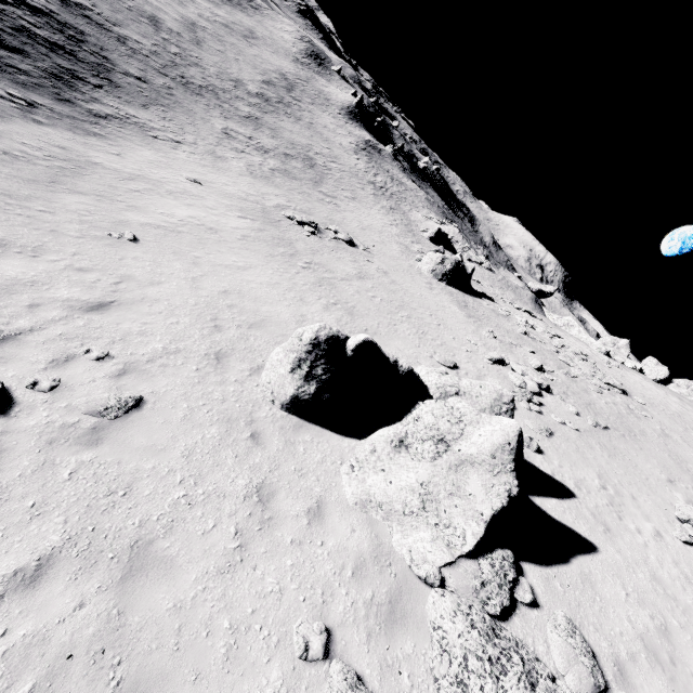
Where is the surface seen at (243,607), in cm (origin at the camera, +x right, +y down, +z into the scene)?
(-153, 386, 512)

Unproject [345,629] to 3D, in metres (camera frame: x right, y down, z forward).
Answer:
(-0.01, 4.40, 5.38)

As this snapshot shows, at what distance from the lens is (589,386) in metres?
19.2

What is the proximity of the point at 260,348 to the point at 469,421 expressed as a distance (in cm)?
623

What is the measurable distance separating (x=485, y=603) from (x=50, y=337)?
10.4m

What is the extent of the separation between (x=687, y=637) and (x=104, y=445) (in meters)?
12.5

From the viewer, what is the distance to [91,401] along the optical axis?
6.75 m

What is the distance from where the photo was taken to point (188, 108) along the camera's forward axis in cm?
3409

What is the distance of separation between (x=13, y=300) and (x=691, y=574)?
715 inches

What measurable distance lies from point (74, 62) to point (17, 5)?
464 cm

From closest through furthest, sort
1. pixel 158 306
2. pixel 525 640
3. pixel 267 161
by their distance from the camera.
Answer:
pixel 525 640 → pixel 158 306 → pixel 267 161

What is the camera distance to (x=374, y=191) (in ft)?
184

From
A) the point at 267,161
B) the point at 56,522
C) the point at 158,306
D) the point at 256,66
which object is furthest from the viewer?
the point at 256,66

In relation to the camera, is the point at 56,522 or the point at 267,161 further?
the point at 267,161

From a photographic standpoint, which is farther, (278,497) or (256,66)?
(256,66)

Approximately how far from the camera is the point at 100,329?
8.45 metres

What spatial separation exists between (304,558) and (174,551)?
210cm

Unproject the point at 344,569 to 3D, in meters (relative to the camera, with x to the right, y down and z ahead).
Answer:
(-0.03, 3.93, 6.12)

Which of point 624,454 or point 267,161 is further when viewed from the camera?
point 267,161

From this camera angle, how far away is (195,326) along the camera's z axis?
33.1 feet

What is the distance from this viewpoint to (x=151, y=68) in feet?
113

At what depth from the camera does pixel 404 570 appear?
649 cm

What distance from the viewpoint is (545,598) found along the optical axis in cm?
702
